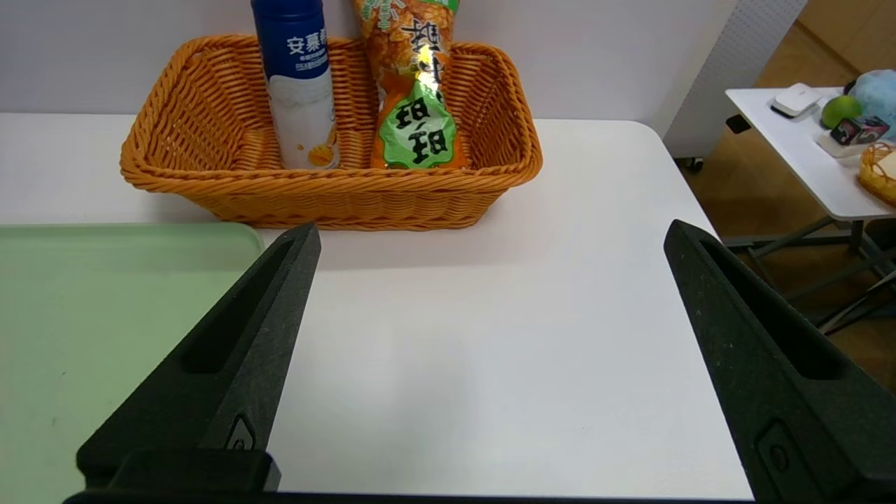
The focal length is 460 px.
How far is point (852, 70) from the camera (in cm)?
232.7
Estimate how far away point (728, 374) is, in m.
0.09
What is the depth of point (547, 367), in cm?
32.5
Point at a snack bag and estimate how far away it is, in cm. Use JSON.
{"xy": [406, 25], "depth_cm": 35.4}
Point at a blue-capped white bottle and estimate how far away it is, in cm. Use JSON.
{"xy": [290, 29], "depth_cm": 29.8}
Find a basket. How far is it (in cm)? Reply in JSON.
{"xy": [200, 152], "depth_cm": 37.9}
